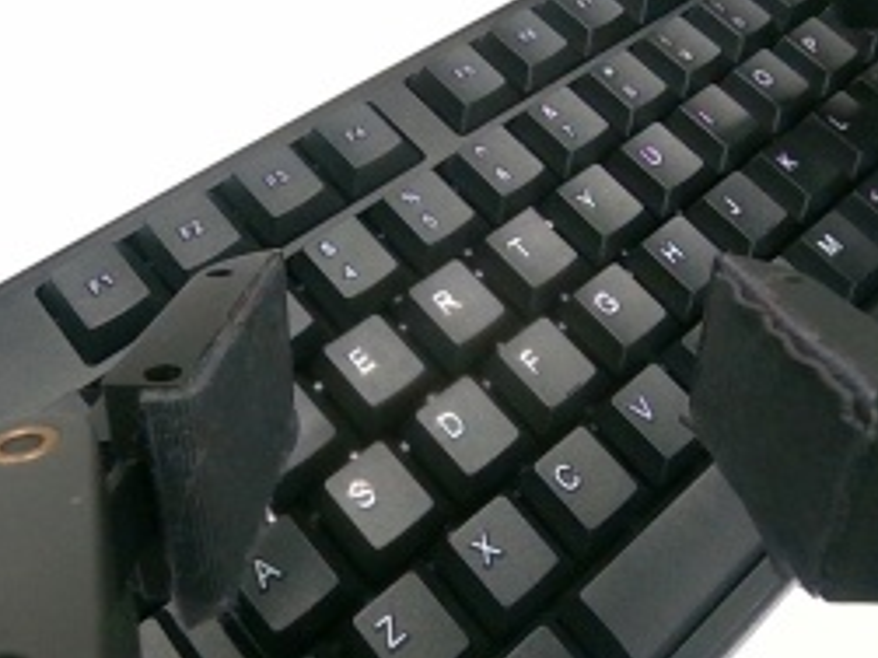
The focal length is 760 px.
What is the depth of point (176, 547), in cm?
7.5
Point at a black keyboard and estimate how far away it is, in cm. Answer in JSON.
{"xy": [512, 579], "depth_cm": 11.7}
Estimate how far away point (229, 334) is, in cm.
8.3
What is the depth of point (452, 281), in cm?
13.8
